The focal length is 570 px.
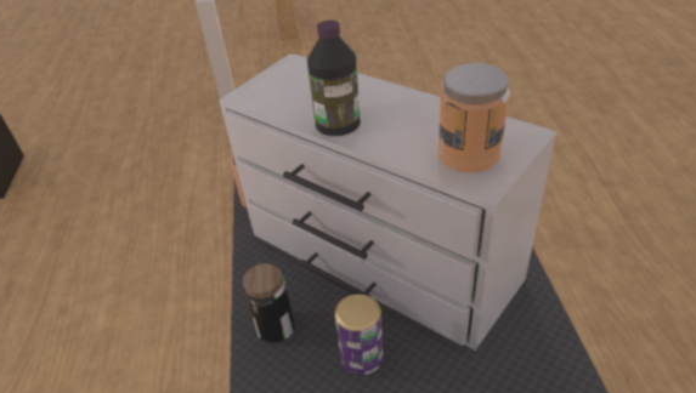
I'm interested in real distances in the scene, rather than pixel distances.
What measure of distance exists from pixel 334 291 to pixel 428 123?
1.144 feet

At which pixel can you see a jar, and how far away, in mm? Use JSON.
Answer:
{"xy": [473, 117], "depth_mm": 691}

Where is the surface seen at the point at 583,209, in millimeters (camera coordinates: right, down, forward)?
(849, 48, 2114)

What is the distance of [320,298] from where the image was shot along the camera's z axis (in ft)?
3.277

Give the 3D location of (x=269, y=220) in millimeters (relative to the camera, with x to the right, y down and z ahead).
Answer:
(-145, 43, 1046)

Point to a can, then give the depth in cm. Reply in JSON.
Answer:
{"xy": [360, 334], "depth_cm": 80.5}

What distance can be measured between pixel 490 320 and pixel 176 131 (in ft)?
7.053

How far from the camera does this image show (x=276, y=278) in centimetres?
86.8

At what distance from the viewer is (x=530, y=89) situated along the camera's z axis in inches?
108.35

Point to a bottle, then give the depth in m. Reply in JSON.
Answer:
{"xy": [333, 83], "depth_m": 0.782}

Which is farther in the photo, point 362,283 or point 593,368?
point 362,283

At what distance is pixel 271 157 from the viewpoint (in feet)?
3.024

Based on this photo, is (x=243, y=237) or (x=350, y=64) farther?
(x=243, y=237)

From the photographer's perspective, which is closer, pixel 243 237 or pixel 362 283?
pixel 362 283

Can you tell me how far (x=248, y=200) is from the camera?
42.40 inches

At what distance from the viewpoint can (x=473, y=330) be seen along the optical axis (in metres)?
0.872

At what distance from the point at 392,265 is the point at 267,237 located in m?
0.303

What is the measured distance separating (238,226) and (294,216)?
0.221 metres

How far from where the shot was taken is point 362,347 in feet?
2.711

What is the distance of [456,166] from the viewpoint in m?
0.746
